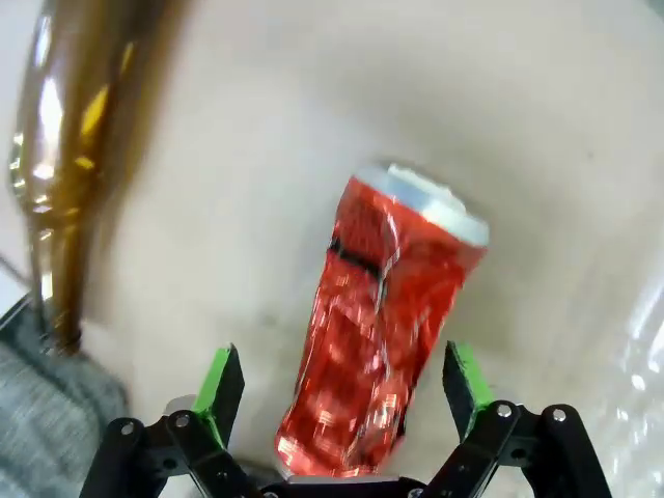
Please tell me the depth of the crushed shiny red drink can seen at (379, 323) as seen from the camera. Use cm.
That's 11.9 centimeters.
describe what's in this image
A crushed red can lies on a pale surface between two black and green gripper fingers, with a shiny brown bottle and some grey fabric on the left and clear shiny plastic-looking material on the right.
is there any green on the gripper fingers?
Yes, both fingers have green on their inner sides.
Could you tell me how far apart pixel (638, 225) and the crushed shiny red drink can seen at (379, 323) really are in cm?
Looks like 13.9 centimeters.
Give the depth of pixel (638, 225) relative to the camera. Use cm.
About 13.9 centimeters.
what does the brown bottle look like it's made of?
Shiny glass, by the look of it
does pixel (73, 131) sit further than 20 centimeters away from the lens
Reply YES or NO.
NO.
